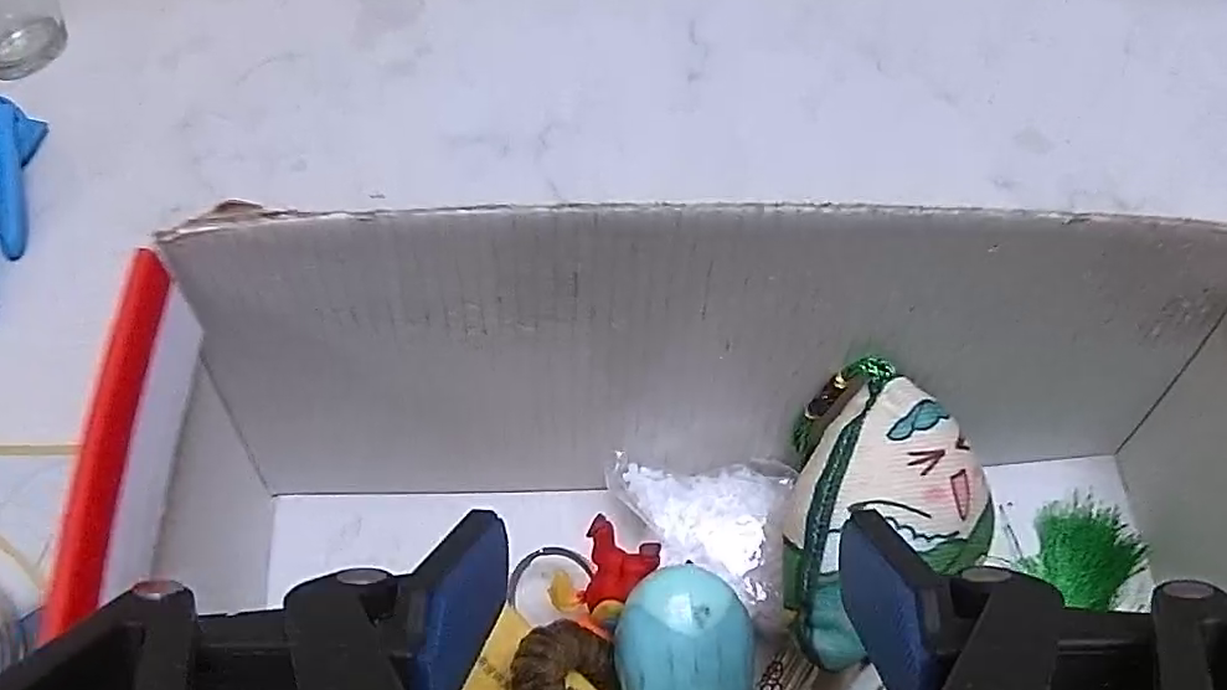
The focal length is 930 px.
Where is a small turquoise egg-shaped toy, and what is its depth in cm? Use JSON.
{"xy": [686, 662], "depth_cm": 18.9}
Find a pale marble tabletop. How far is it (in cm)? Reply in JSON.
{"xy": [686, 66], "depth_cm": 40.1}
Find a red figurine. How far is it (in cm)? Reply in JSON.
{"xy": [618, 559], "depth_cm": 20.9}
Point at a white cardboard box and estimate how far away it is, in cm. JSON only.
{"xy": [711, 314], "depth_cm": 21.5}
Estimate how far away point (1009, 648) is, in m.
0.083
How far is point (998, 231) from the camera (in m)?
0.204
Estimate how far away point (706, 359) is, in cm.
22.6
